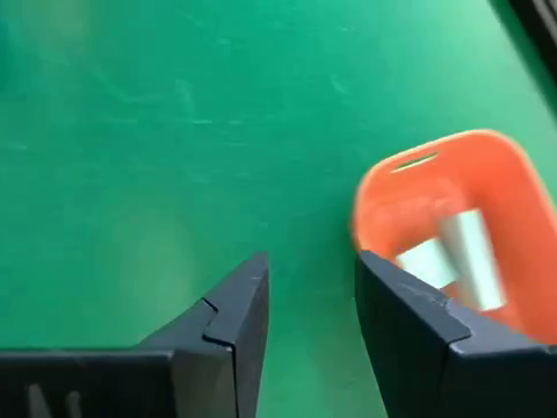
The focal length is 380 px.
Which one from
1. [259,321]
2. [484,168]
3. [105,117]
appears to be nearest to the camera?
[259,321]

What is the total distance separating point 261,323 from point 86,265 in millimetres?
197

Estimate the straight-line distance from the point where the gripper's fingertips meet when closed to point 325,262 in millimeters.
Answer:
148

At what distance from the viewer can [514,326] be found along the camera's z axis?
244 mm

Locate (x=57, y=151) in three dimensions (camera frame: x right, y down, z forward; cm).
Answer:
(-14.9, -3.9, 25.7)

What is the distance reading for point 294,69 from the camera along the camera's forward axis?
278mm

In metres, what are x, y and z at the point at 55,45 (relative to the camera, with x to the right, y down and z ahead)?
(-0.159, -0.116, 0.271)

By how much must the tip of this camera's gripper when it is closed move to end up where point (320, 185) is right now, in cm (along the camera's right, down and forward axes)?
(1.7, -3.5, 15.4)

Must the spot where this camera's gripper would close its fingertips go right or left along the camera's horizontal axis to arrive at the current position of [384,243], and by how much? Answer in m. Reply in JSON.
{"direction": "right", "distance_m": 0.058}

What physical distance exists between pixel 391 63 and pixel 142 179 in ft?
0.657

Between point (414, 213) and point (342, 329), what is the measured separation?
0.091 metres

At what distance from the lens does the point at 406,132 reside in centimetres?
27.4

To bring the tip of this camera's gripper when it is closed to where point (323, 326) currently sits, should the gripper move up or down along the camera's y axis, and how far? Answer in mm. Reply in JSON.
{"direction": "down", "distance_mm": 59}

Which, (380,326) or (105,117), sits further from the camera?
(105,117)

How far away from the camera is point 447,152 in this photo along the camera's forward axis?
0.724ft

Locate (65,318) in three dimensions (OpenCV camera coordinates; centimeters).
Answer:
(-13.3, 6.8, 23.8)

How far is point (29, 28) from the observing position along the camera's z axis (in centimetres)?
27.3

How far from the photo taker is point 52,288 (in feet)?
0.790

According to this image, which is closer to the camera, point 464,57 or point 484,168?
point 484,168

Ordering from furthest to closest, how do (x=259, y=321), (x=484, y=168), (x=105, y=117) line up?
1. (x=105, y=117)
2. (x=484, y=168)
3. (x=259, y=321)

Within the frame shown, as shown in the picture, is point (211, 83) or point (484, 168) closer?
point (484, 168)

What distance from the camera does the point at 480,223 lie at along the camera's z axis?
23.7cm

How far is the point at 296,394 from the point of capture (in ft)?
0.785

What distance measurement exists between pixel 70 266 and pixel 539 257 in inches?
11.29

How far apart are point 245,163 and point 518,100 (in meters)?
0.213

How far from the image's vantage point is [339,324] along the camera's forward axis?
249 millimetres

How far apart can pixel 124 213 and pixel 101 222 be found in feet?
0.052
